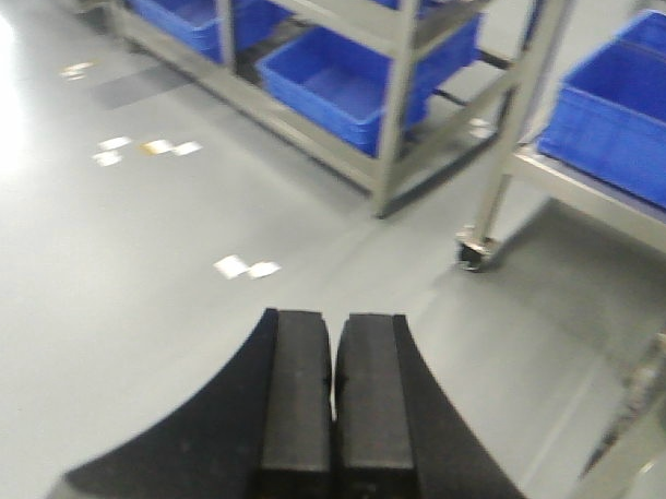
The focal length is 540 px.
Operator: Which is the more distant of point <516, 360> and point <352, 203>?
Robot: Point <352, 203>
Operator: What depth does the camera see point <10, 154> at?
Robot: Roughly 1.66 metres
Operator: Point <470, 254> or point <297, 427>, farther from camera?
Robot: Point <470, 254>
Operator: Estimate the true distance between point <352, 203> and point <10, 154>.
Robot: Roughly 1.07 metres
Operator: What is the true 3D distance from point <33, 335> to point <297, 427>?
Robot: Roughly 1.33 metres
Operator: Say the depth of point <33, 335>.
Robot: Roughly 1.22 metres
Operator: Point <328, 277> is how far from the camera?
Robot: Roughly 1.38 metres
Operator: Can you measure point <516, 360> to point <470, 254>?
Robot: Roughly 0.29 metres
